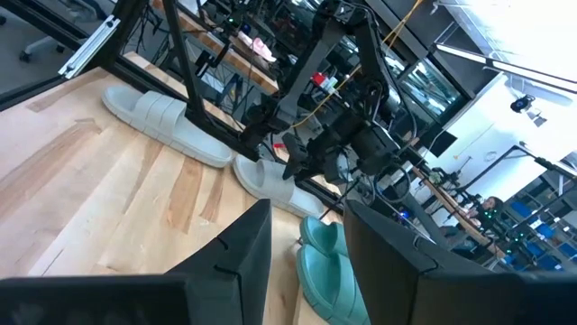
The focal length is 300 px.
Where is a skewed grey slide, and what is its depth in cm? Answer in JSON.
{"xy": [151, 112], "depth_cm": 52.0}
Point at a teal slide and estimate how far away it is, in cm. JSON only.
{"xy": [331, 292], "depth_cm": 40.9}
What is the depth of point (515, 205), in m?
3.92
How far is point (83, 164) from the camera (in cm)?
39.3
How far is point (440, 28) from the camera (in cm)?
453.5
